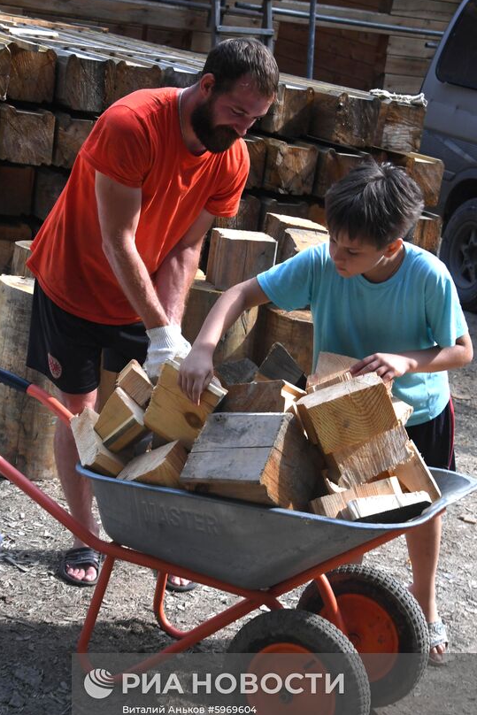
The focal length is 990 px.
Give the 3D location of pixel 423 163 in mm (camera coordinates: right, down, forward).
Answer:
(958, -1006, 5107)

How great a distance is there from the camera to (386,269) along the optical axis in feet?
8.97

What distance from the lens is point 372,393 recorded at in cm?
233

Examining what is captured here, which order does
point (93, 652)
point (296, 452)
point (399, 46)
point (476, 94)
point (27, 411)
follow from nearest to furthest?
1. point (296, 452)
2. point (93, 652)
3. point (27, 411)
4. point (476, 94)
5. point (399, 46)

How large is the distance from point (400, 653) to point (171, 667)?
0.72 metres

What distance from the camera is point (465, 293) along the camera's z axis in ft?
24.2

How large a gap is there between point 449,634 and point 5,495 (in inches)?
69.6

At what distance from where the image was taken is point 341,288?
280 cm

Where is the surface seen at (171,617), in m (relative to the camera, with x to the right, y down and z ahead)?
(-0.22, 0.86, 3.26)

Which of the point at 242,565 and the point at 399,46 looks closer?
the point at 242,565

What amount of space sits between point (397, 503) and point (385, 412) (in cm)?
21

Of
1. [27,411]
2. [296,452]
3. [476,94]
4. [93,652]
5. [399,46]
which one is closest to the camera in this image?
[296,452]

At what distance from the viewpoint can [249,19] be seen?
966 cm

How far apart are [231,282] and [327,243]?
52.6 inches

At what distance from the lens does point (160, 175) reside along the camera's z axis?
2.96 metres

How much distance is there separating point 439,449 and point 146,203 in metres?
1.16

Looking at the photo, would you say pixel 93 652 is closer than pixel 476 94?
Yes

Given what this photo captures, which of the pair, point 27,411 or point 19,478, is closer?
point 19,478

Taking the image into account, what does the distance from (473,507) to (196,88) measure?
7.98 feet

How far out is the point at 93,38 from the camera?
626cm

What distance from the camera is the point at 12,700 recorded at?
2.75 metres

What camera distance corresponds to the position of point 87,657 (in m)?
2.72

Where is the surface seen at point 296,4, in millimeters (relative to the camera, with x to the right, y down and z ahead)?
(587, -3544, 9926)
